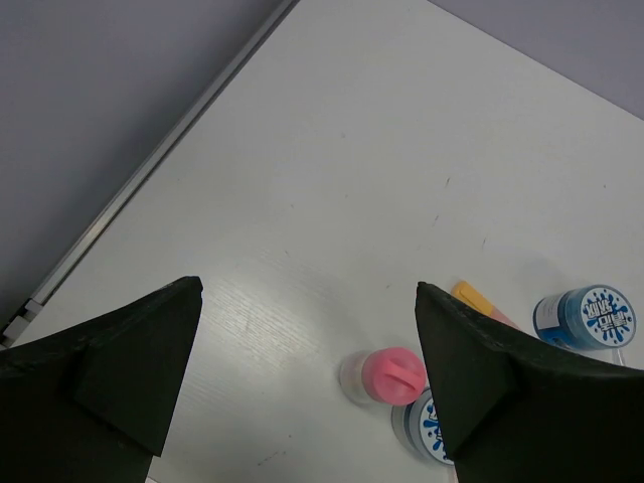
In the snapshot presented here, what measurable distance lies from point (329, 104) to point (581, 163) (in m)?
0.35

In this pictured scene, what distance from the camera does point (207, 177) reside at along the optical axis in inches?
17.58

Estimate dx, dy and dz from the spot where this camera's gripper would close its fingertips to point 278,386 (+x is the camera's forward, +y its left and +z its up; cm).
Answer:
(23.9, 3.7, -12.3)

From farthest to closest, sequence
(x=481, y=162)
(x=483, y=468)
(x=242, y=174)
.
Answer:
(x=481, y=162) > (x=242, y=174) > (x=483, y=468)

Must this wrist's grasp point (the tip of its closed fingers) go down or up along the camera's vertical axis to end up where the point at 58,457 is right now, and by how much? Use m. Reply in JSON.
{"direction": "down", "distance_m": 0.023}

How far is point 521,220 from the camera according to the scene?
1.602ft

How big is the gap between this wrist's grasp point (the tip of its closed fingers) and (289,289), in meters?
0.27

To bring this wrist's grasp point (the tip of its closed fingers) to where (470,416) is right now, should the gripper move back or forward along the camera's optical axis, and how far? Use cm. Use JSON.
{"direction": "back", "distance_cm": 5.7}

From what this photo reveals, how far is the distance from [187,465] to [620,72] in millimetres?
714

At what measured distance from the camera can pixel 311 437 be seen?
0.38 meters

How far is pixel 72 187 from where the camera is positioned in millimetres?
396

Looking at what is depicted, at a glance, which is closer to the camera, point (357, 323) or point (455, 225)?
point (357, 323)

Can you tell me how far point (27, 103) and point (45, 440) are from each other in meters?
0.33

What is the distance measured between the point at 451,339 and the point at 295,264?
1.084 feet

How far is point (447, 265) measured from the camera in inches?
17.91

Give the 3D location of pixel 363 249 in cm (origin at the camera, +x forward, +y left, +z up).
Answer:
(44.6, -4.7, -0.4)

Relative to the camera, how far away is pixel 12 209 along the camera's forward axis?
342 millimetres

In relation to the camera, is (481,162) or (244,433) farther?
(481,162)

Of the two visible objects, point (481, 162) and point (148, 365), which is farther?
point (481, 162)

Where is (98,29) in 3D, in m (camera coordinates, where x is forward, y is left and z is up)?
(0.329, 0.188, 0.181)

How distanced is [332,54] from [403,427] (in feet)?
1.51

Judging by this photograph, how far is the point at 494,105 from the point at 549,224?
0.18m

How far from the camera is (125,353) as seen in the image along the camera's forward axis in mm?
94

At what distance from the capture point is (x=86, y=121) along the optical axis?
36.8 centimetres

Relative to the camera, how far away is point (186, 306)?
0.442ft

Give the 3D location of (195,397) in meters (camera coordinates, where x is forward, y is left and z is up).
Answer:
(0.375, 0.121, -0.146)

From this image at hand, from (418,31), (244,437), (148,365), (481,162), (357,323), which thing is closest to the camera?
(148,365)
